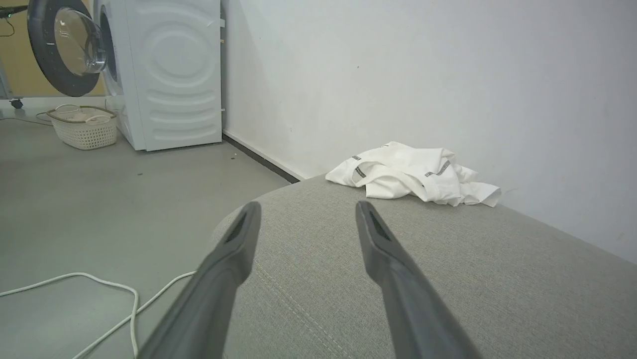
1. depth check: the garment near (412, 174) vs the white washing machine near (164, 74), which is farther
The white washing machine
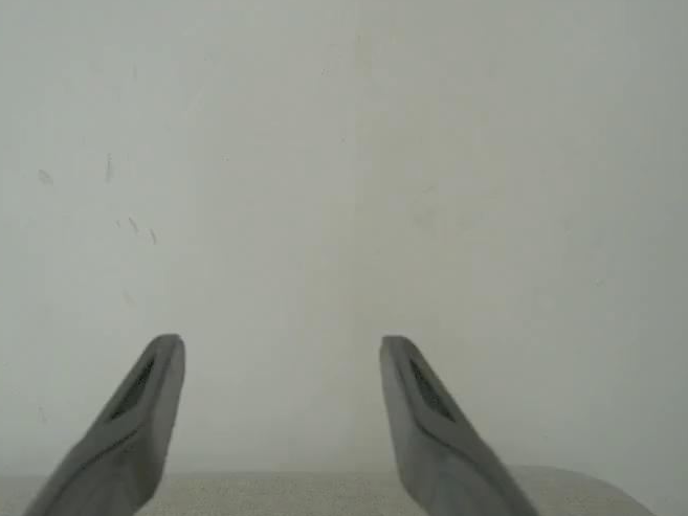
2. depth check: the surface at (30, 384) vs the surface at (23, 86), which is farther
The surface at (30, 384)
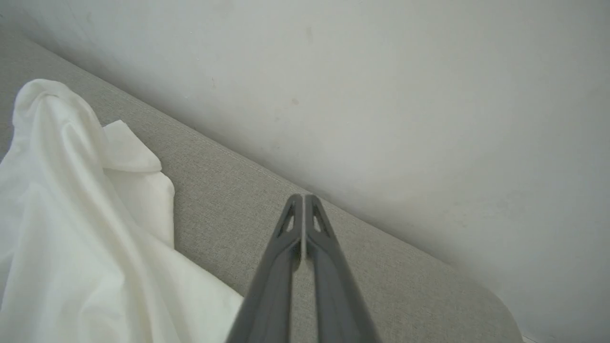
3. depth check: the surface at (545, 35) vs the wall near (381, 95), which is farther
The wall near (381, 95)
